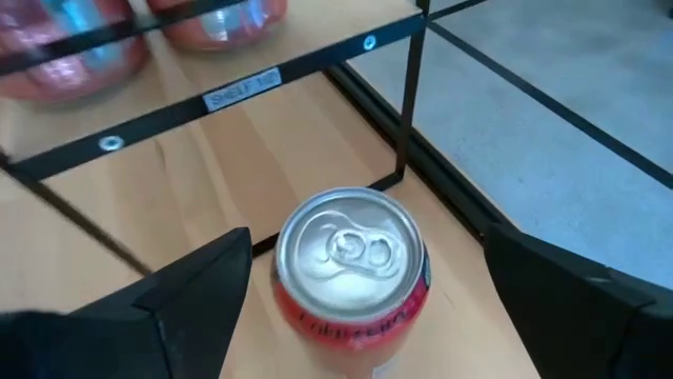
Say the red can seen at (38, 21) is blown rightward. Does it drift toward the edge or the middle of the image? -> the middle
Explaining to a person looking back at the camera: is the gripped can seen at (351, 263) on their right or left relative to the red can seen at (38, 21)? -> left
